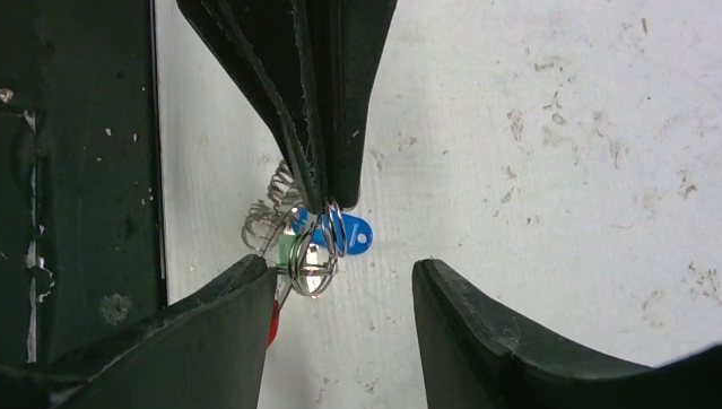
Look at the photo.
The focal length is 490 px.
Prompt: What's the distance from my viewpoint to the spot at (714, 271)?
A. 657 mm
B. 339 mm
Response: B.

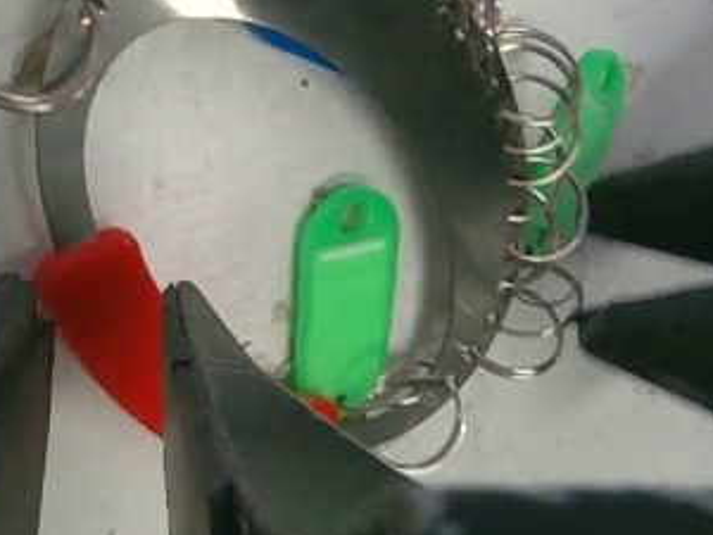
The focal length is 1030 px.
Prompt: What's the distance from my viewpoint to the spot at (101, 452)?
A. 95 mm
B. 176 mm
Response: B.

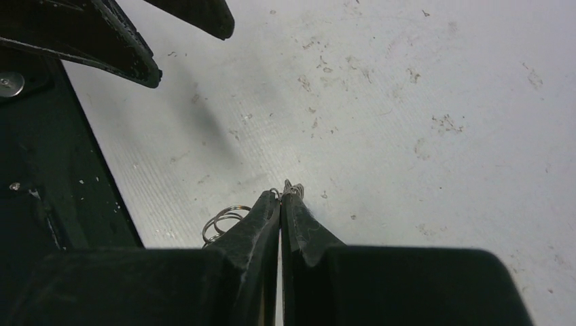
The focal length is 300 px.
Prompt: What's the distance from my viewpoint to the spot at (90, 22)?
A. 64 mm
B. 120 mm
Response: B.

